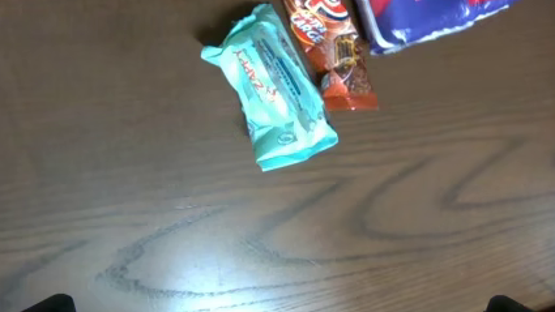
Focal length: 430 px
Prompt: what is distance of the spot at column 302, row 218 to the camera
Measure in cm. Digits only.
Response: 37.0

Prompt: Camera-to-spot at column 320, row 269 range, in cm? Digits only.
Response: 37.9

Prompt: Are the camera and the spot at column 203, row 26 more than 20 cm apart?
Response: Yes.

